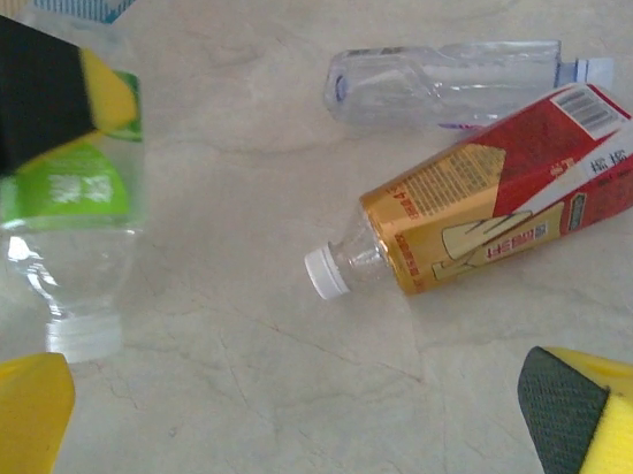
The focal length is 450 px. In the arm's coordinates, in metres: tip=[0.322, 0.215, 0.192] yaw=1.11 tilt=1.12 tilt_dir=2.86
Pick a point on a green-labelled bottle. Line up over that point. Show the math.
Green-labelled bottle: at (70, 214)
Spot straight below the gripper: (420, 465)
Error right in the picture ≈ -0.101 m
Error up in the picture ≈ 0.076 m
Picture right, in the arm's axes = (cos(yaw), sin(yaw)) = (cos(1.11), sin(1.11)) = (0.445, 0.896)
Picture up, in the arm's axes = (-sin(yaw), cos(yaw)) = (-0.896, 0.445)
Move = error right × picture right + error up × picture up = -0.101 × (0.445, 0.896) + 0.076 × (-0.896, 0.445) = (-0.113, -0.057) m
Target = tip + move = (0.322, 0.215) + (-0.113, -0.057) = (0.209, 0.158) m
Distance to move = √((-0.113)² + (-0.057)²) = 0.127 m
Lined up before the move (within 0.02 m)? 0.127 ≥ 0.02, so no
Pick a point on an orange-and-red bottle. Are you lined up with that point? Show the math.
Orange-and-red bottle: at (502, 203)
Spot straight below the gripper: (420, 465)
Error right in the picture ≈ 0.067 m
Error up in the picture ≈ 0.104 m
Picture right, in the arm's axes = (cos(yaw), sin(yaw)) = (cos(1.11), sin(1.11)) = (0.445, 0.896)
Picture up, in the arm's axes = (-sin(yaw), cos(yaw)) = (-0.896, 0.445)
Move = error right × picture right + error up × picture up = 0.067 × (0.445, 0.896) + 0.104 × (-0.896, 0.445) = (-0.063, 0.106) m
Target = tip + move = (0.322, 0.215) + (-0.063, 0.106) = (0.259, 0.321) m
Distance to move = √((-0.063)² + 0.106²) = 0.123 m
Lined up (within 0.02 m)? 0.123 ≥ 0.02, so no
